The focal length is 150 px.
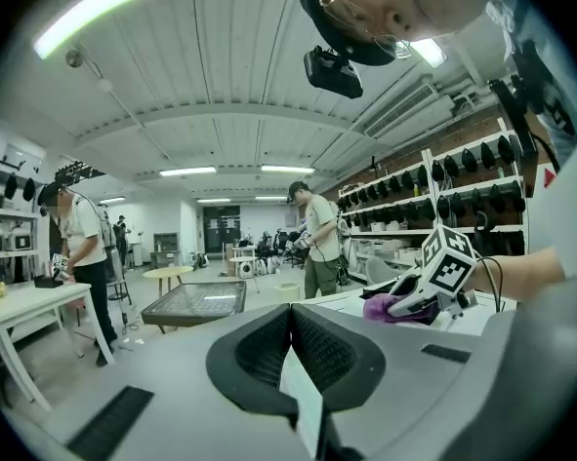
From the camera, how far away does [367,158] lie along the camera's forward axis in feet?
10.040

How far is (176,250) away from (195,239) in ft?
3.472

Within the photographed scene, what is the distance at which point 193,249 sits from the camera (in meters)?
4.877

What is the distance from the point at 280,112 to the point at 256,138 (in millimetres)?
963

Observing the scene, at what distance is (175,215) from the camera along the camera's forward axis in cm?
408.3

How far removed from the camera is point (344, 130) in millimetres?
2087

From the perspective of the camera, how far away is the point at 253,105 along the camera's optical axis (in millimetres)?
1692

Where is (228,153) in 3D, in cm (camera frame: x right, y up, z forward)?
(-133.7, 174.1, 298.9)

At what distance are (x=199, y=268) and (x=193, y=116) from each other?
4672mm

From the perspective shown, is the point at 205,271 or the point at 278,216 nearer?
the point at 205,271

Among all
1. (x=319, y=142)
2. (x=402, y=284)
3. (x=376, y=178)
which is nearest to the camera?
(x=402, y=284)

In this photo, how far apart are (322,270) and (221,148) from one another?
3077 millimetres

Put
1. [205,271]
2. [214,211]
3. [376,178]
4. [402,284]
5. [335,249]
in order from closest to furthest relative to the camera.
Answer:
[402,284]
[335,249]
[376,178]
[205,271]
[214,211]

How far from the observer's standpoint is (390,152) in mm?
2427

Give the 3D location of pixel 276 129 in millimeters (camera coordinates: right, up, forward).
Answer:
(-210, 1827, 2358)

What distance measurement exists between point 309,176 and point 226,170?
7.200 ft

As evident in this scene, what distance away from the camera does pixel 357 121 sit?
72.61 inches

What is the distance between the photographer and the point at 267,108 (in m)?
1.740

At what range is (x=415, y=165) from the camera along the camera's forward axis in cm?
152.1

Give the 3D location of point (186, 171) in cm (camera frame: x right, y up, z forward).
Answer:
(-212.0, 125.5, 262.7)

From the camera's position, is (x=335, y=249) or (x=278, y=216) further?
(x=278, y=216)

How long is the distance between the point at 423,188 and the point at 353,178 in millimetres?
2091

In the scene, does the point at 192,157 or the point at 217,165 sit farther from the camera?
the point at 217,165
